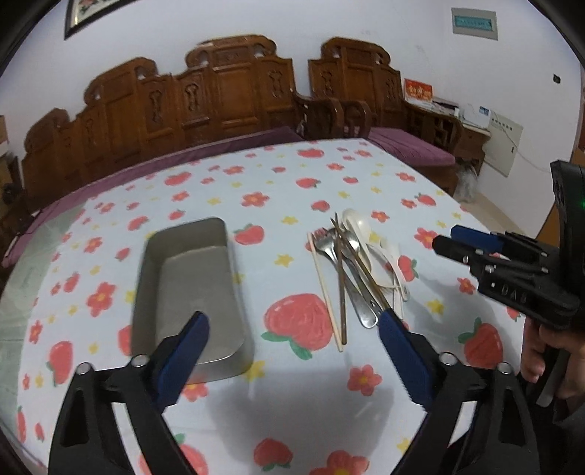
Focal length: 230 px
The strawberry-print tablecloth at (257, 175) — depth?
Its depth is about 53.3 centimeters.

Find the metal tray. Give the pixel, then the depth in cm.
(190, 283), 29.0 centimeters

